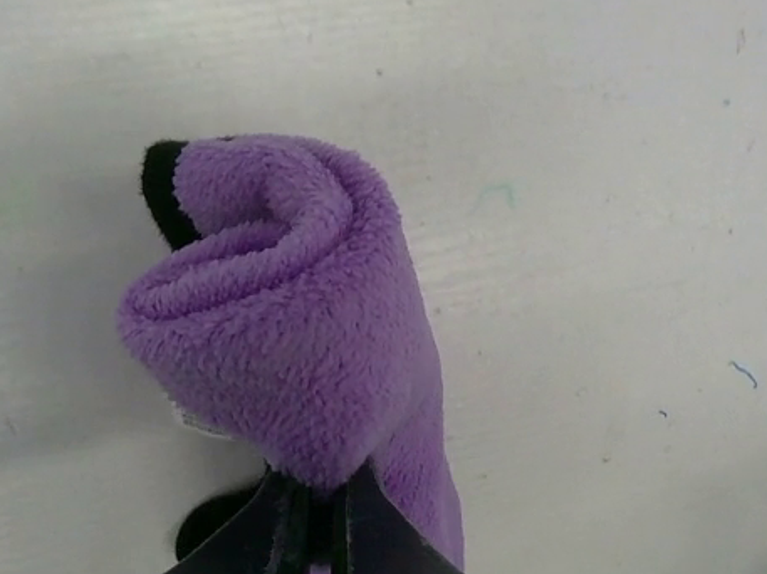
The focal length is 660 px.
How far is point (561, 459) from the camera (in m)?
0.254
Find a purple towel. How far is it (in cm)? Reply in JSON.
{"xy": [282, 326], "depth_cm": 9.1}
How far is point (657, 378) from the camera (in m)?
0.260
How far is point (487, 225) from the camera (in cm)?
21.2
